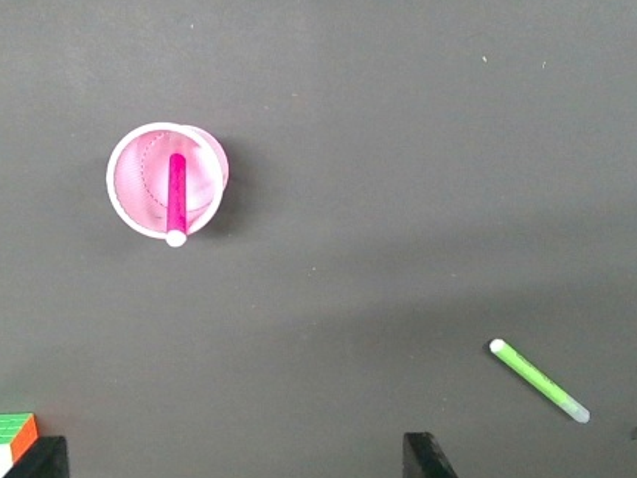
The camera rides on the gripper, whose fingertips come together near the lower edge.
Q1. Sideways distance, fingertips to the pink marker at x=176, y=226?
A1. Roughly 0.066 m to the left.

Q2. left/right distance from the fingertips to the pink cup at x=137, y=174
A2. I'd say 0.112 m to the left.

Q3. How far is the pink cup at x=137, y=174 beyond where the jaws currently end, along the gripper axis?
A3. 0.354 m in the pointing direction.

Q4. Robot, how far forward along the gripper's pointing direction is the pink marker at x=176, y=226 from your fingertips?
A4. 0.281 m ahead.

Q5. Which way in the onboard image, up or down, gets the tool pointing at the pink marker at x=176, y=226?
A5. In the picture, up.

